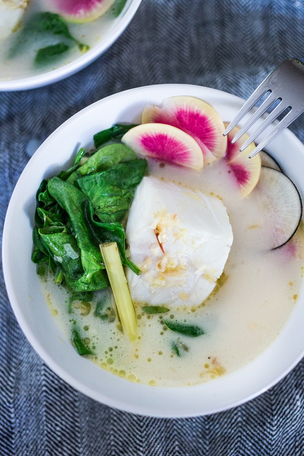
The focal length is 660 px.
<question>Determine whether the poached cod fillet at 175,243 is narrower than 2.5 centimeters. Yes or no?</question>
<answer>No</answer>
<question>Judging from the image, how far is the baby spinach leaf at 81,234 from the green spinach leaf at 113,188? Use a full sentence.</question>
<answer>The distance from the baby spinach leaf at 81,234 to the green spinach leaf at 113,188 is 3.3 centimeters.</answer>
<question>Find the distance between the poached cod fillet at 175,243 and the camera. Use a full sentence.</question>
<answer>The poached cod fillet at 175,243 appears at a camera distance of 37.5 centimeters.</answer>
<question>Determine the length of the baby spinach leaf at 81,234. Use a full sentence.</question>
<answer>Tip to tip, the baby spinach leaf at 81,234 measures about 6.6 centimeters.</answer>
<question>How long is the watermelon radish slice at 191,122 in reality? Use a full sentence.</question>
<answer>In the real world, the longest dimension of the watermelon radish slice at 191,122 is about 5.1 centimeters.</answer>
